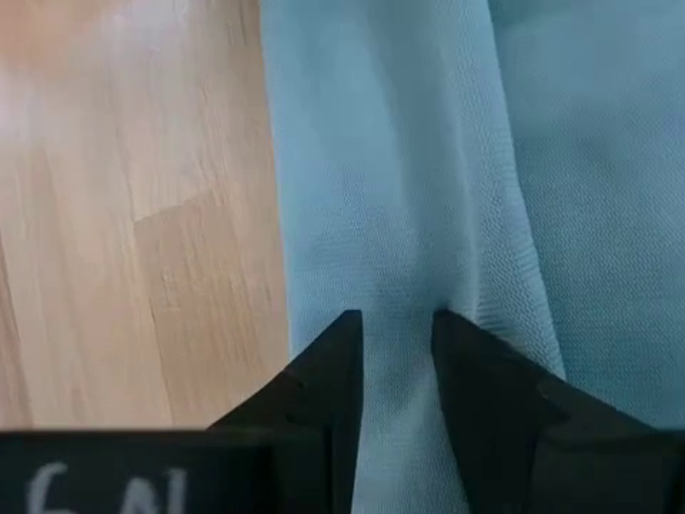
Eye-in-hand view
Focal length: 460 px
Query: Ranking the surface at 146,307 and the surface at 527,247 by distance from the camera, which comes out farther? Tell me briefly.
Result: The farther one is the surface at 146,307.
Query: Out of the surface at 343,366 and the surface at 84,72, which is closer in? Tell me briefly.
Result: Going with the surface at 343,366.
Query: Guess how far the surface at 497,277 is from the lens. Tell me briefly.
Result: It's roughly 0.101 m from the lens.
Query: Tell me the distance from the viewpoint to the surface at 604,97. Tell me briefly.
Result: 0.093 m from the camera.
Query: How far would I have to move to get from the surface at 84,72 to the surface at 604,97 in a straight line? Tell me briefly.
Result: I get 0.183 m.
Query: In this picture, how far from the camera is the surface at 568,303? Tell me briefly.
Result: That's 0.098 m.
